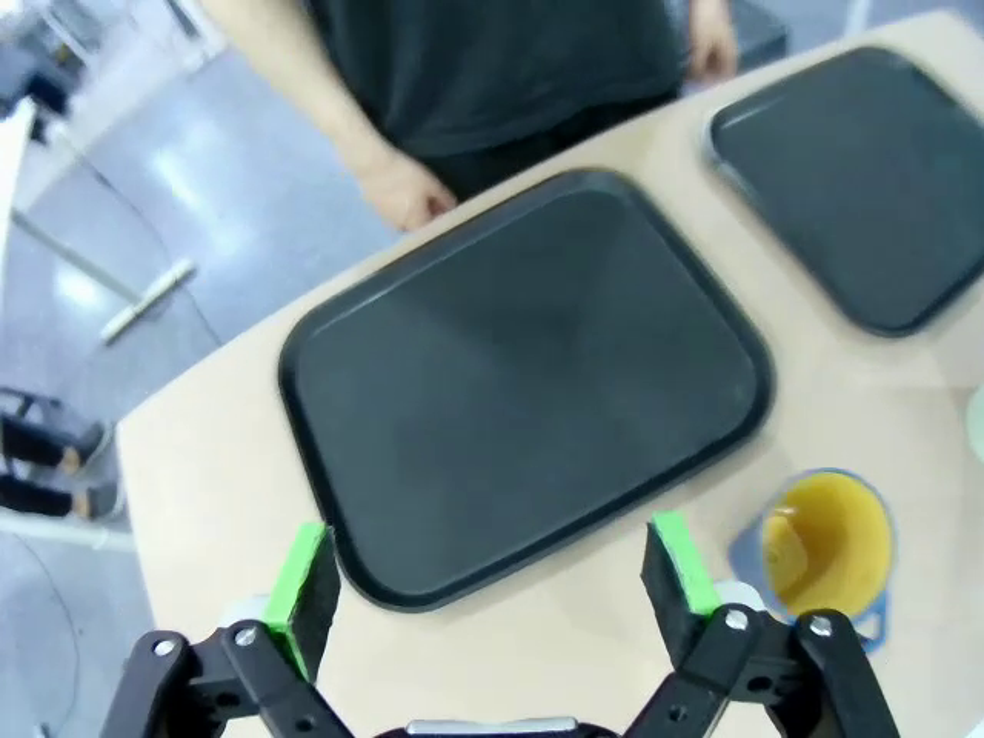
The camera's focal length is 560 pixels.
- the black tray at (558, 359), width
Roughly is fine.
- 34 cm
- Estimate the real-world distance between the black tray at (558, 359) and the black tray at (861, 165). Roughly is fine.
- 34 cm
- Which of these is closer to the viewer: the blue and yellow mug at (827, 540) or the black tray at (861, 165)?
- The blue and yellow mug
